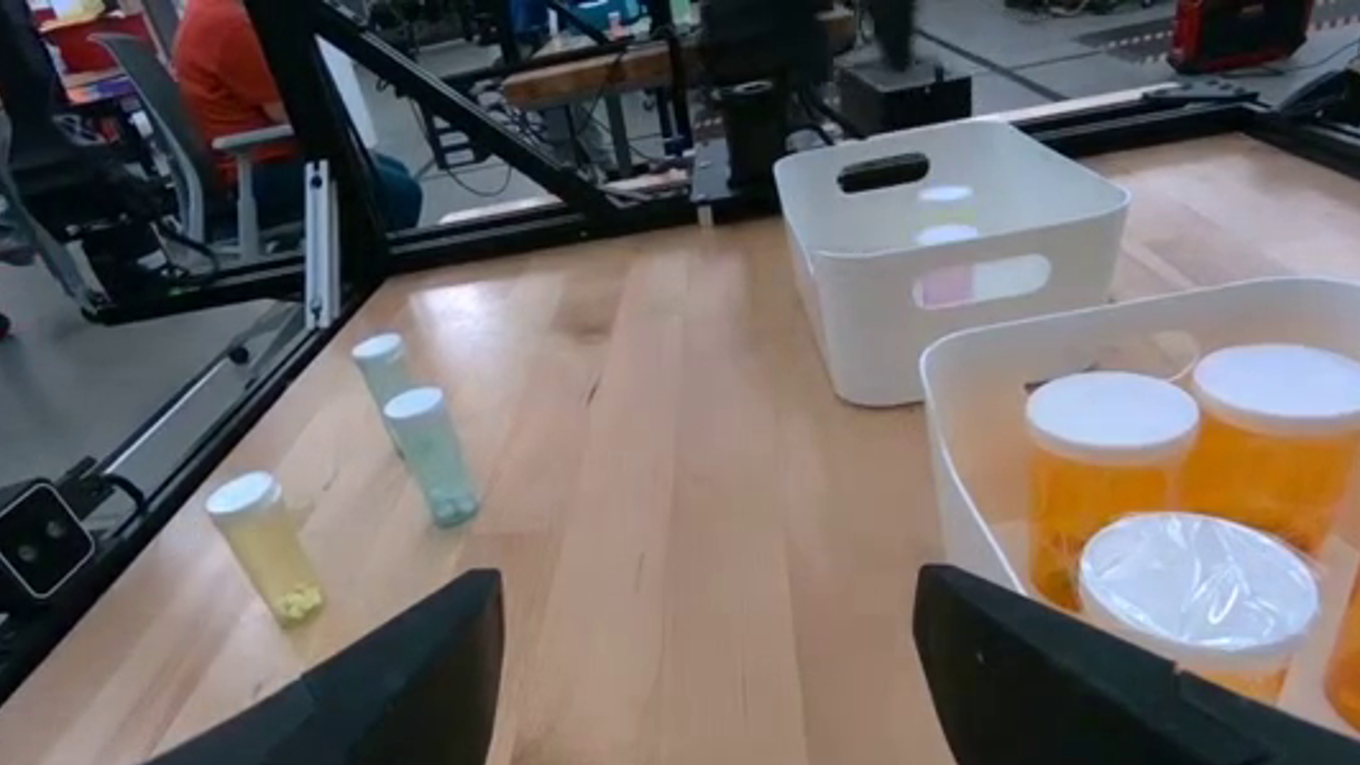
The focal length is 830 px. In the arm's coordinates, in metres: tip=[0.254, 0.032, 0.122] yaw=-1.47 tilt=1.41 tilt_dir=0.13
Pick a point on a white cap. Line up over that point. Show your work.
White cap: pixel (1113, 418)
Where the gripper would land: below the picture
Error right in the picture ≈ 0.116 m
Error up in the picture ≈ 0.131 m
Picture right, in the arm's axes = (cos(yaw), sin(yaw)) = (cos(-1.47), sin(-1.47)) = (0.101, -0.995)
Picture up, in the arm's axes = (-sin(yaw), cos(yaw)) = (0.995, 0.101)
Move = error right · picture right + error up · picture up = 0.116 · (0.101, -0.995) + 0.131 · (0.995, 0.101) = (0.142, -0.102) m
Target = tip + move = (0.254, 0.032) + (0.142, -0.102) = (0.396, -0.070) m
Distance to move = √(0.142² + (-0.102)²) = 0.175 m
Lined up before the move (within 0.02 m)? 0.175 ≥ 0.02, so no
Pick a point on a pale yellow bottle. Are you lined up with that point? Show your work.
Pale yellow bottle: pixel (249, 512)
Where the gripper would land: below the picture
Error right in the picture ≈ -0.183 m
Error up in the picture ≈ 0.181 m
Picture right, in the arm's axes = (cos(yaw), sin(yaw)) = (cos(-1.47), sin(-1.47)) = (0.101, -0.995)
Picture up, in the arm's axes = (-sin(yaw), cos(yaw)) = (0.995, 0.101)
Move = error right · picture right + error up · picture up = -0.183 · (0.101, -0.995) + 0.181 · (0.995, 0.101) = (0.162, 0.200) m
Target = tip + move = (0.254, 0.032) + (0.162, 0.200) = (0.416, 0.232) m
Distance to move = √(0.162² + 0.200²) = 0.257 m
Lined up (within 0.02 m)? 0.257 ≥ 0.02, so no
